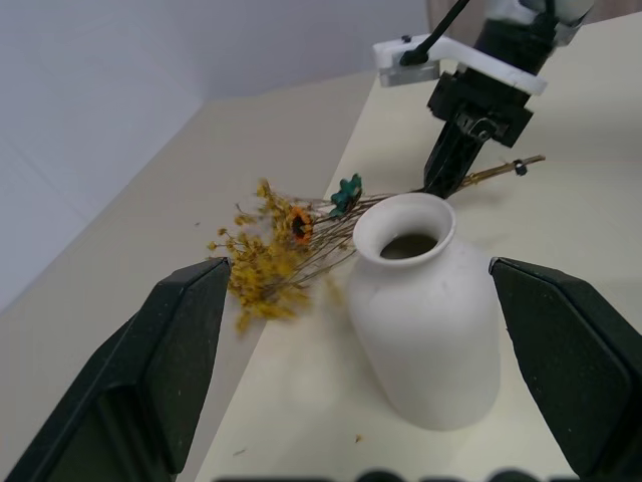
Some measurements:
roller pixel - roller not found
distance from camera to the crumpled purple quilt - not visible
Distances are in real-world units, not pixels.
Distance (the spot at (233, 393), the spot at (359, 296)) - 16cm
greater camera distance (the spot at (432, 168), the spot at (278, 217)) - the spot at (278, 217)
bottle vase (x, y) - (425, 302)
